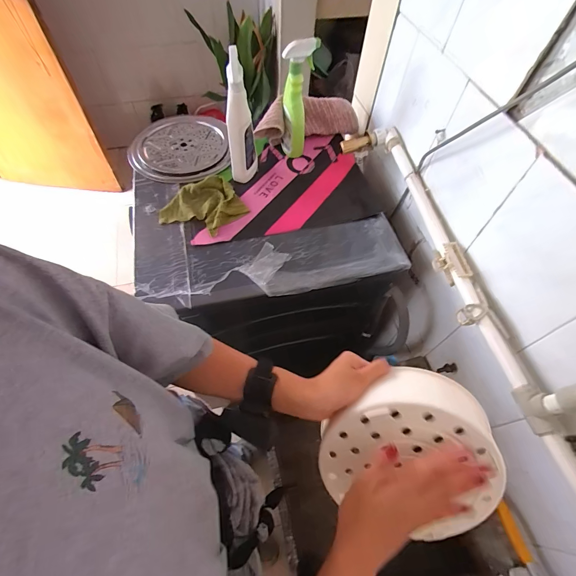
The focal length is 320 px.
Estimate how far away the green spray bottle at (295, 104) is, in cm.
73.7
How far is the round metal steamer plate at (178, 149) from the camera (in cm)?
80.9
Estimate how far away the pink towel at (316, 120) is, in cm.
80.8
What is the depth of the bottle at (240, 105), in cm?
68.1
